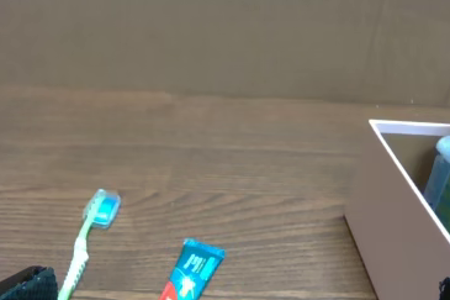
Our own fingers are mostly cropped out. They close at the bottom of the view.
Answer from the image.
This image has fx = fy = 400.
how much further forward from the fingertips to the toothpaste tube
17.5 cm

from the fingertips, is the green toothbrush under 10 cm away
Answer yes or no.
no

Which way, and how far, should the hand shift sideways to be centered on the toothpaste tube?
left by 3.4 cm

